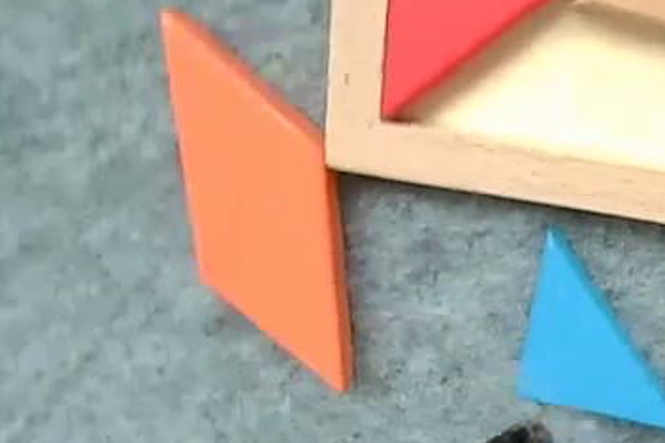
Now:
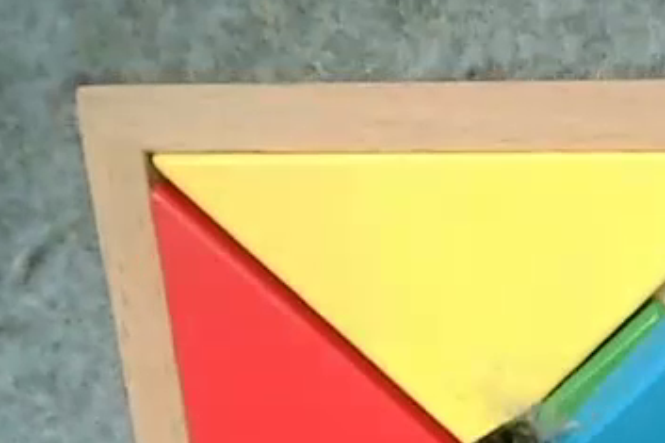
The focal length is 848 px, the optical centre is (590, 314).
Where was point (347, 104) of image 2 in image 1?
out of view
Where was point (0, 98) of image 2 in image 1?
out of view
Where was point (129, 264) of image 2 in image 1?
out of view
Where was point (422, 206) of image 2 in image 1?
out of view
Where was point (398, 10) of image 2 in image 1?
out of view
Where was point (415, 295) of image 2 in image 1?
out of view
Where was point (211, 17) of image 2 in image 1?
out of view
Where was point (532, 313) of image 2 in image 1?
out of view
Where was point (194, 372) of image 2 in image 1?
out of view
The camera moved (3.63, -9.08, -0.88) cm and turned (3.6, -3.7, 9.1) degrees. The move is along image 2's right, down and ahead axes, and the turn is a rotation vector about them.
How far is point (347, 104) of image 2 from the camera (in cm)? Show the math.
In image 1: out of view, so can't triangulate
Depth by eye ≈ 12.6 cm
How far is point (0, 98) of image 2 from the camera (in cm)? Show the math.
In image 1: out of view, so can't triangulate
Depth by eye ≈ 13.7 cm
